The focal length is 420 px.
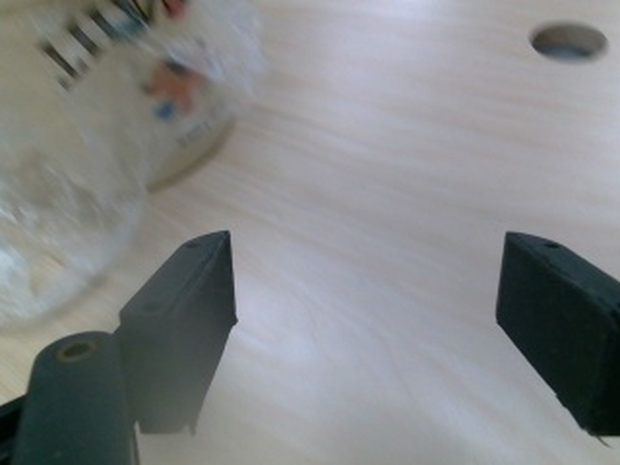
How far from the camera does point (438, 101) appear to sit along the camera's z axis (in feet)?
0.908

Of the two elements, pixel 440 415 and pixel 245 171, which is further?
pixel 245 171

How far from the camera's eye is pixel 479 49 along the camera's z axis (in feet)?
0.993

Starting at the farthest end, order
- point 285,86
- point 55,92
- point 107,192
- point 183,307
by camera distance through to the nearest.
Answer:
point 285,86 → point 107,192 → point 55,92 → point 183,307

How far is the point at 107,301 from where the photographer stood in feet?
0.751

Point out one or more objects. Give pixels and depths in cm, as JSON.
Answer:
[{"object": "bin", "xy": [194, 146], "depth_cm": 26.5}, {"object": "bag", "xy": [24, 221], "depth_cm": 25.7}]

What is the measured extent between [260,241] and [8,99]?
139 millimetres

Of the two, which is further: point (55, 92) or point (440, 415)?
point (55, 92)

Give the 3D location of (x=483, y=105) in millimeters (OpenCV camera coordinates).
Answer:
(113, -82, 267)

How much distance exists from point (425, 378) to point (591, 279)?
0.116m

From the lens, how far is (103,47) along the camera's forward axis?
0.185m

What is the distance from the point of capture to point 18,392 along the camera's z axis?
0.678 feet

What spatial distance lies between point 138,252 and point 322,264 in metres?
0.108

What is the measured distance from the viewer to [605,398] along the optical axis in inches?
2.71

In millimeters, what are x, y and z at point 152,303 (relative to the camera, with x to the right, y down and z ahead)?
(-27, 12, 73)

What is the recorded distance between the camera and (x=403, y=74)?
11.78 inches

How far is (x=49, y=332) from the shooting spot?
22.4cm

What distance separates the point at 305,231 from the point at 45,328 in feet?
0.479
